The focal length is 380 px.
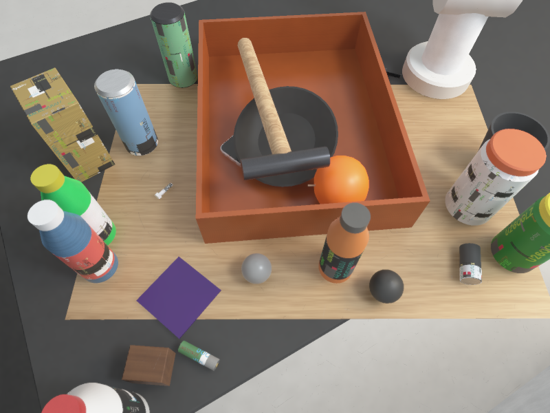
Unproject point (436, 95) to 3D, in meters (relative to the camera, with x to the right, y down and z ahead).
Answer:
(0.285, -0.197, 0.675)

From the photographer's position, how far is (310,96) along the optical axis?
23.05 inches

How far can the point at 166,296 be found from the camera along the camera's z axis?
500 mm

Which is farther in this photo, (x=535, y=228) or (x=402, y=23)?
(x=402, y=23)

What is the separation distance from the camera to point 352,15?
686mm

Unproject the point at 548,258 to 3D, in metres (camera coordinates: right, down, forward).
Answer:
(0.339, 0.064, 0.471)

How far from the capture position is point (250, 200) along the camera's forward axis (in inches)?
22.57

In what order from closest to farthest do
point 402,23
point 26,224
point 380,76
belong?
point 26,224 → point 380,76 → point 402,23

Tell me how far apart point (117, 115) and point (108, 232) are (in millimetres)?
163

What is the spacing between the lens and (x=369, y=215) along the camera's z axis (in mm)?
396

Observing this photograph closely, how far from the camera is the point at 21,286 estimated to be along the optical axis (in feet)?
1.67

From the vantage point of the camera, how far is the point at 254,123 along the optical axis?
1.980ft

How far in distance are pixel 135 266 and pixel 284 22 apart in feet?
1.61

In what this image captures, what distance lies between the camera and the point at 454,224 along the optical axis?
559mm

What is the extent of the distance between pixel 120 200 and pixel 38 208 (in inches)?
7.12

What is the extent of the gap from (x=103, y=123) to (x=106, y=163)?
9.9 cm

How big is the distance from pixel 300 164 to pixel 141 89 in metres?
0.39

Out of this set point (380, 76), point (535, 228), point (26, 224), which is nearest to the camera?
point (535, 228)

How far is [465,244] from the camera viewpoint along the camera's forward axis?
51.9cm

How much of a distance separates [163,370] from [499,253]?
0.45 metres

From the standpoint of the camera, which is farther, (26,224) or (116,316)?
(26,224)

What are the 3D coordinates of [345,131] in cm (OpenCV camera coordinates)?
(11.9, -12.7, 64.3)
